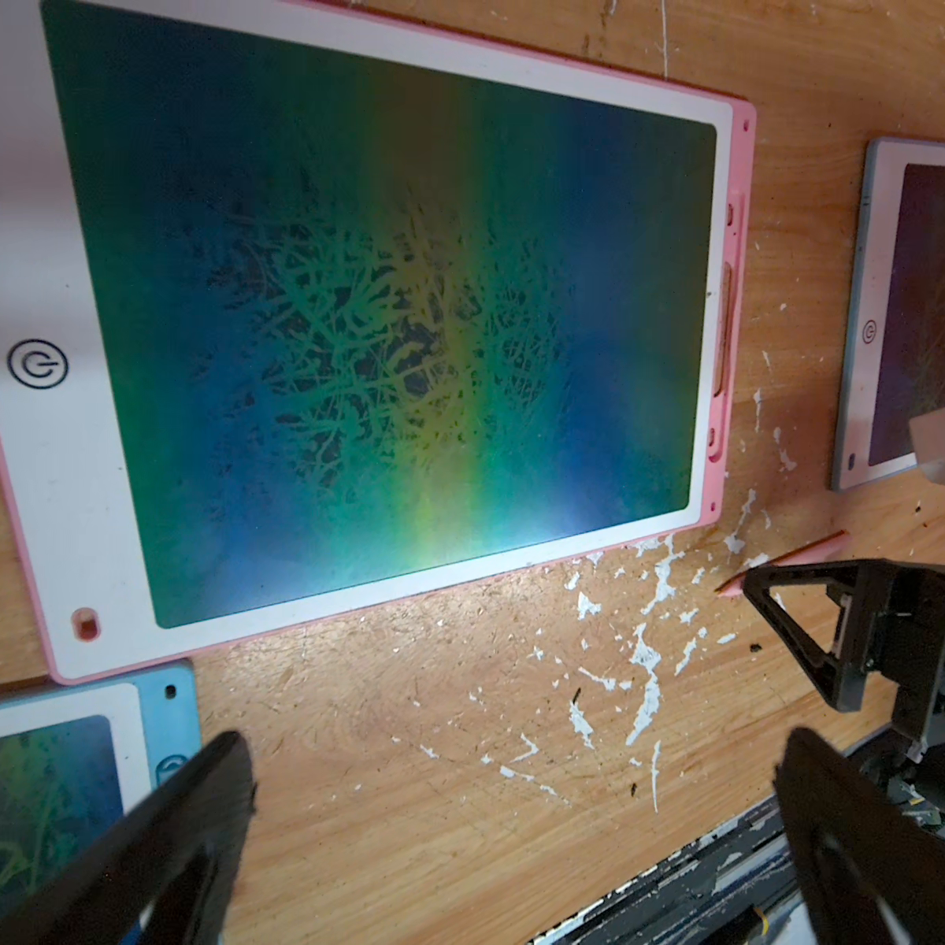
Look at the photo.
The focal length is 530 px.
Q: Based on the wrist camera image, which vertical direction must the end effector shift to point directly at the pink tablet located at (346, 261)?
up
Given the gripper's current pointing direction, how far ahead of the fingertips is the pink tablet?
12.4 centimetres
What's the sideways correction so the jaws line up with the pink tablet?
5.6 centimetres to the left
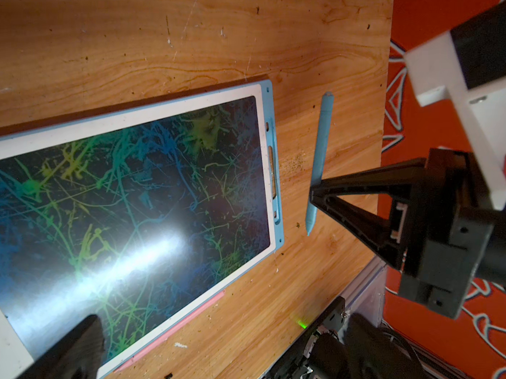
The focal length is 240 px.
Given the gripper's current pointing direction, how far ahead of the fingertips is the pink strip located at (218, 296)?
12.8 centimetres
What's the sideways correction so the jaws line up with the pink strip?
0.4 centimetres to the left
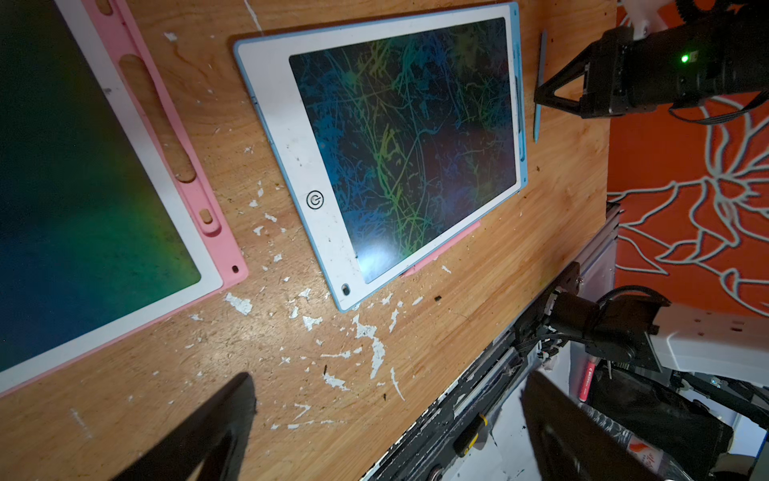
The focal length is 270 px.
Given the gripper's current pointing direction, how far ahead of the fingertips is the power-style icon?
12.3 centimetres
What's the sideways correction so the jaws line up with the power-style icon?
5.3 centimetres to the left
